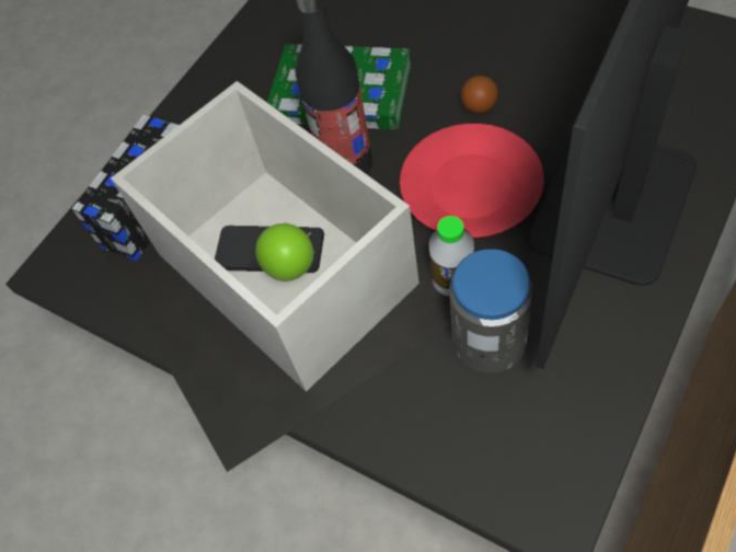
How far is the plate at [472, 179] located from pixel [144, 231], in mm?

454 mm.

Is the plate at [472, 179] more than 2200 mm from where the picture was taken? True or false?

False.

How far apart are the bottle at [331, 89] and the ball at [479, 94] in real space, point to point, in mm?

255 mm.

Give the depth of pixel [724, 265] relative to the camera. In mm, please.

1942 mm.

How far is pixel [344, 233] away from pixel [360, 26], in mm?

401 mm.

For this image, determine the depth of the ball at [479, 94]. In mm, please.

1111 mm.

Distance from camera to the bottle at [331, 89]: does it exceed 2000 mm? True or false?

False.

